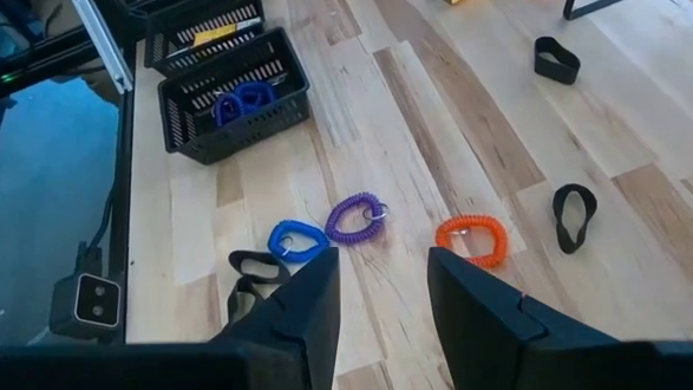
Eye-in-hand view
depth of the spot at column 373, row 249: 33.5 centimetres
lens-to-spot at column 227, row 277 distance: 35.8 centimetres
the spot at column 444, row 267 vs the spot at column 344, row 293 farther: the spot at column 344, row 293
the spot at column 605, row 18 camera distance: 39.3 centimetres
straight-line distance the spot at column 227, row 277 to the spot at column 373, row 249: 14.0 centimetres
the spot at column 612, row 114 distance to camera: 34.0 centimetres
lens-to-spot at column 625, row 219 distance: 29.4 centimetres
